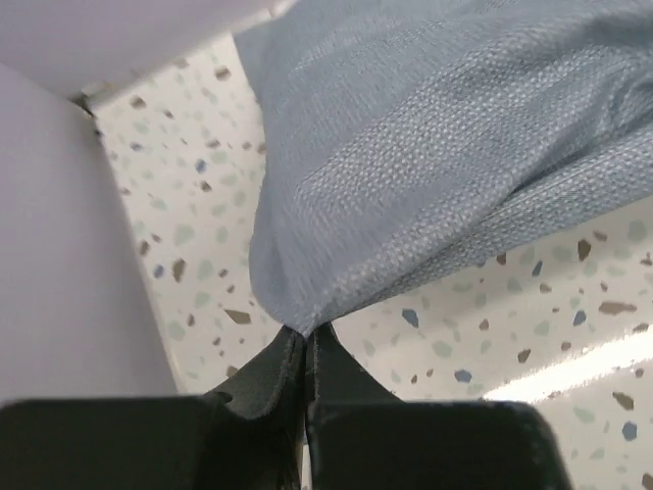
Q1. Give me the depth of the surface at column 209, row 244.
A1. ~44.9 cm

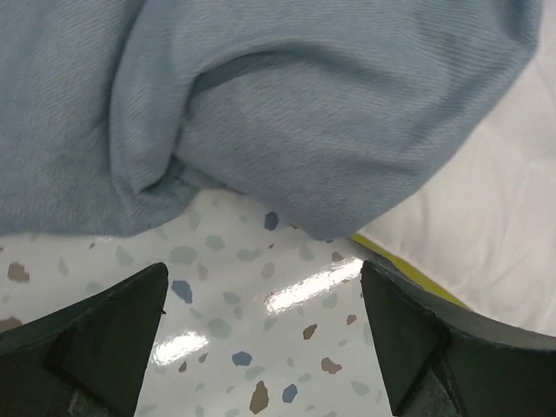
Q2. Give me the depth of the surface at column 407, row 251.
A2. ~23.1 cm

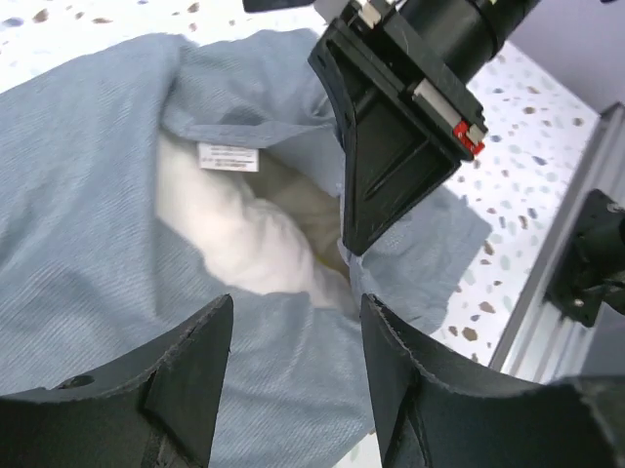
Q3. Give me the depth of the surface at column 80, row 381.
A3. ~7.3 cm

